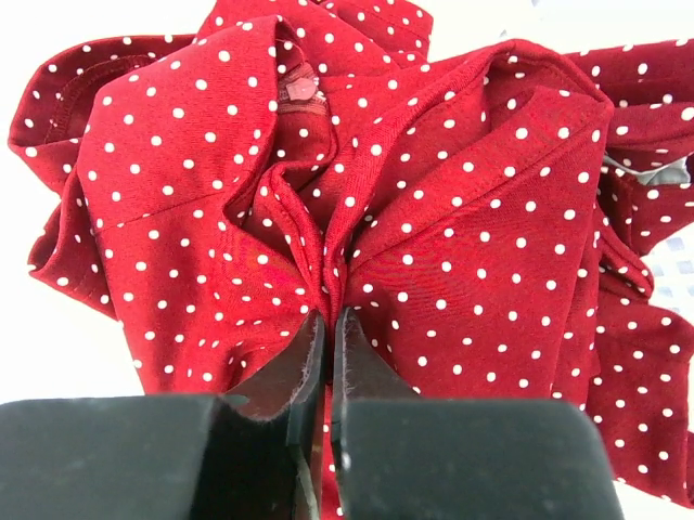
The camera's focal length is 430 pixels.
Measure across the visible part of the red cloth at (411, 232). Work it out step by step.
Actual span: about 23.1 cm
Opposite edges: (39, 177), (647, 268)
Apparent span = sqrt((647 - 39)^2 + (268 - 177)^2) = 615 px
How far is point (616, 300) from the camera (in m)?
0.171
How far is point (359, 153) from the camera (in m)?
0.135
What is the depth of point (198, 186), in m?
0.145
